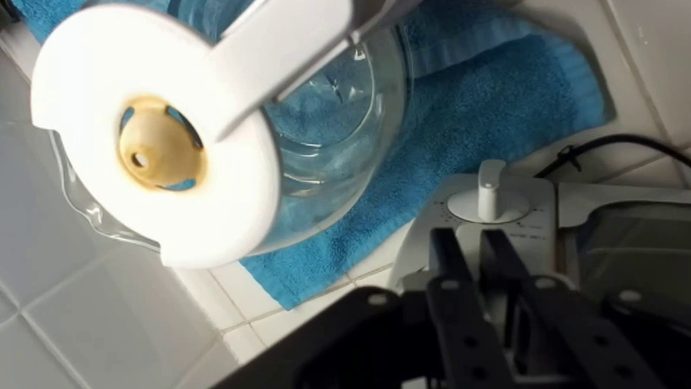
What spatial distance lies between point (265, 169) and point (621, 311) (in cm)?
12.1

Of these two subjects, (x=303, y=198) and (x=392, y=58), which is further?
(x=392, y=58)

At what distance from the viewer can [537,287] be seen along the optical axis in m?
0.12

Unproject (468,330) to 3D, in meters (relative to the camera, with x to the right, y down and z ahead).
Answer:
(0.024, 0.027, 0.099)

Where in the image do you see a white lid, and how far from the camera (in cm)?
[226,193], 19.9 cm

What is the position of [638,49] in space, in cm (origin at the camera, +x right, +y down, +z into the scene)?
(15.2, -7.5, 25.8)

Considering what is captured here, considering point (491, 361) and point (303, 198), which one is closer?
point (491, 361)

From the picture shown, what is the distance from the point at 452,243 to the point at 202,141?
0.10 metres

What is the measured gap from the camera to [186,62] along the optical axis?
0.18m

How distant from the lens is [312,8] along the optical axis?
0.15 m

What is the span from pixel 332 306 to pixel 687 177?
24.9 centimetres

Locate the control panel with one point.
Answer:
(530,231)

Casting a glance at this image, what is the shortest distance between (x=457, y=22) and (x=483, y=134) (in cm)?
6.4

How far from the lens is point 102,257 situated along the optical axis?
396 millimetres

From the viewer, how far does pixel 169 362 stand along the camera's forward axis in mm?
409

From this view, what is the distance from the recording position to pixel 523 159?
0.989 ft

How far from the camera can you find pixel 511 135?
290 mm

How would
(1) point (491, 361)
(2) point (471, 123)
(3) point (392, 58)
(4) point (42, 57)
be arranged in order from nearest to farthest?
(1) point (491, 361) < (4) point (42, 57) < (3) point (392, 58) < (2) point (471, 123)

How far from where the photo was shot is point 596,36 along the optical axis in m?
0.26
